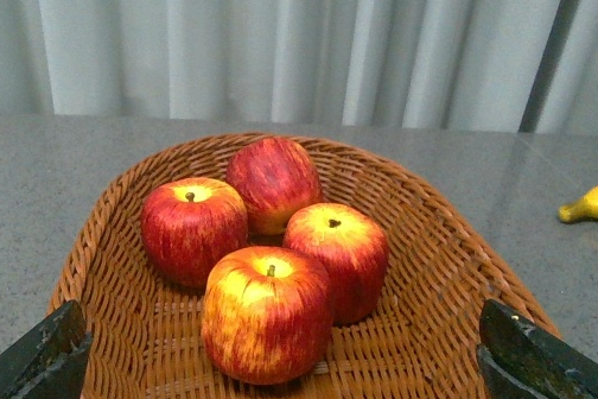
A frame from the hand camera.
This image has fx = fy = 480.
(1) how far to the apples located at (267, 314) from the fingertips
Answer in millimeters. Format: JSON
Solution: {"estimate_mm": 128}
